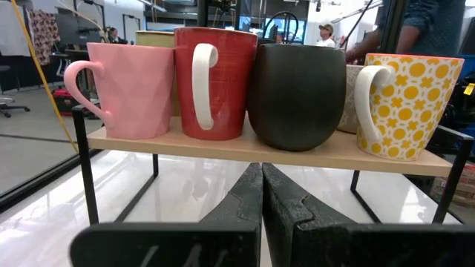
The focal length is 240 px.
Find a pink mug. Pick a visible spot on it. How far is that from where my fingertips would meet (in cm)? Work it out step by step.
Where the fingertips would meet: at (261, 178), depth ≈ 11.0 cm
Pink mug: at (134, 89), depth ≈ 25.5 cm
Forward = object depth - fingertip depth = 25.5 - 11.0 = 14.5 cm
Right of the fingertips ≈ -12.1 cm
Down from the fingertips ≈ -6.9 cm
Total distance = sqrt(forward^2 + right^2 + down^2) = sqrt(14.5^2 + (-12.1)^2 + (-6.9)^2) = 20.1 cm
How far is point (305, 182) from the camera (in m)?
0.51
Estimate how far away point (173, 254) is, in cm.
3.5
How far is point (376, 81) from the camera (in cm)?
24.6
